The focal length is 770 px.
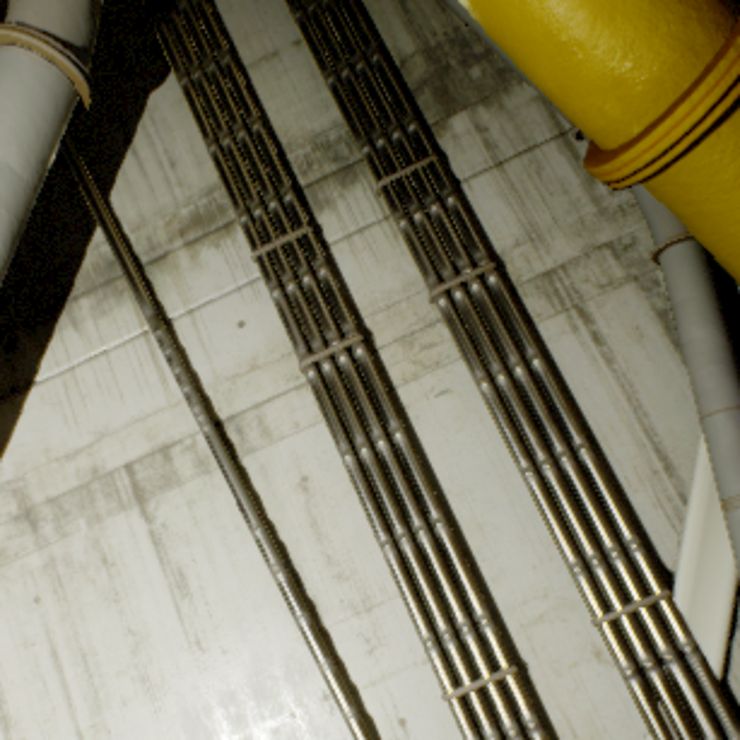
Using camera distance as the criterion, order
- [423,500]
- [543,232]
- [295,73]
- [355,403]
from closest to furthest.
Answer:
[423,500], [355,403], [543,232], [295,73]

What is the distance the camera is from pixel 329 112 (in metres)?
5.66

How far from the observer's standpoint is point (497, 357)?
4756 mm

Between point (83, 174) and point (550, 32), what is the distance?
10.9 ft

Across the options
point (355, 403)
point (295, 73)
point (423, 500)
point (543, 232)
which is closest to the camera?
point (423, 500)

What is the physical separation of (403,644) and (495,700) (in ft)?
1.96

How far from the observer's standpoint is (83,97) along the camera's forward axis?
4.76 metres

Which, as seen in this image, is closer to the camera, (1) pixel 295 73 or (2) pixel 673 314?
(2) pixel 673 314

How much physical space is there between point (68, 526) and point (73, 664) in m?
0.89

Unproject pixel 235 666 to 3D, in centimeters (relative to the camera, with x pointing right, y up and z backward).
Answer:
(-81, -180, -438)

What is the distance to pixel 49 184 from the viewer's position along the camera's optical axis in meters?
5.73

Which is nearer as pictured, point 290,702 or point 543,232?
point 290,702

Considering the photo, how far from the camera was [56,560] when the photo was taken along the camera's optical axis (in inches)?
186

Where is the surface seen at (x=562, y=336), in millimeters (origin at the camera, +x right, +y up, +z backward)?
(1150, 162, -4909)

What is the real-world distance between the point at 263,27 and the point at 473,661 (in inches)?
182

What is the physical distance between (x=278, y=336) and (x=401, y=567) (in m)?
1.73

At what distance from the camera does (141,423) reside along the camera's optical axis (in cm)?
500

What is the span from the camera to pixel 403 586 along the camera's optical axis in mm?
4318

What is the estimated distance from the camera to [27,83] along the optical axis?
4415 mm

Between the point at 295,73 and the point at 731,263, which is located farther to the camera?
the point at 295,73

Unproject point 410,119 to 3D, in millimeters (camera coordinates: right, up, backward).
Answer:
(238, 1574, -5389)

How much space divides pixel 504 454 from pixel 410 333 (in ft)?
3.19

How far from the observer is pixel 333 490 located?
4708 millimetres
